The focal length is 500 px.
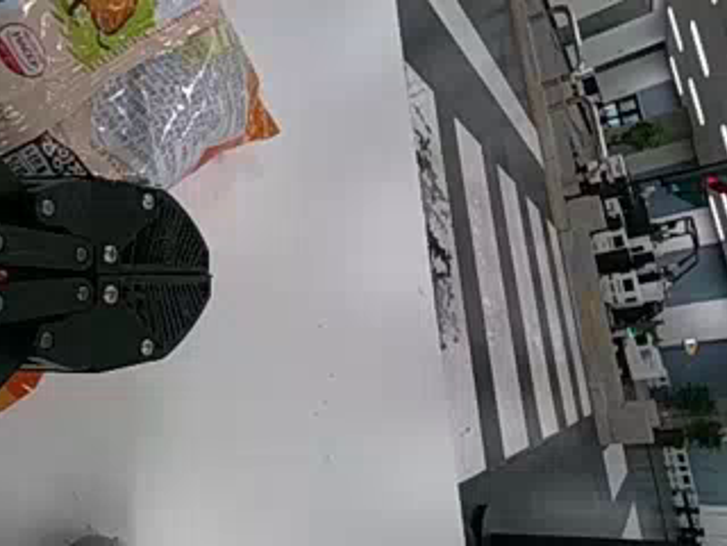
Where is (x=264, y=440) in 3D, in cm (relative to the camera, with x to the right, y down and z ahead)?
(-5.9, 9.9, 29.3)

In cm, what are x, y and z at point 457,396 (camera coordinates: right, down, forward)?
(47.2, 62.2, 247.9)

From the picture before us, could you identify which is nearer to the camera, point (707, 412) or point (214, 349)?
point (214, 349)

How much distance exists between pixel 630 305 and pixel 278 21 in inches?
376.65

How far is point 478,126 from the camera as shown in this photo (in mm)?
3943

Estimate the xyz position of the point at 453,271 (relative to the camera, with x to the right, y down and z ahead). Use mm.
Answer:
(502, -6, 2772)

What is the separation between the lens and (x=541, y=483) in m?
3.394

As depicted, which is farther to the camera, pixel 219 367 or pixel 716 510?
pixel 716 510

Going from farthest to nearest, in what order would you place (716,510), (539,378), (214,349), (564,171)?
1. (716,510)
2. (564,171)
3. (539,378)
4. (214,349)

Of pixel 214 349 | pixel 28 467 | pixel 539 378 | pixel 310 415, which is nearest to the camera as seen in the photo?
pixel 28 467

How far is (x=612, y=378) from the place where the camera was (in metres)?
6.529

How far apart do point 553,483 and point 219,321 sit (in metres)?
3.996

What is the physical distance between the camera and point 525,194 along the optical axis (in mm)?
4990

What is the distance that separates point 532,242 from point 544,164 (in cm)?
202.8

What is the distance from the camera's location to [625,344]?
26.624 ft

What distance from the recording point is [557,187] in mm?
6285

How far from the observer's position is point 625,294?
8.367 m

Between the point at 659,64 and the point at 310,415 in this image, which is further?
the point at 659,64

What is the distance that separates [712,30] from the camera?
8230 mm

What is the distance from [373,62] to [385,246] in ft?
0.724

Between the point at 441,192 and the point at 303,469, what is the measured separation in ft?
8.828

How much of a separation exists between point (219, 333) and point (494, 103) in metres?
4.819

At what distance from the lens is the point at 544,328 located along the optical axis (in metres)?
4.399
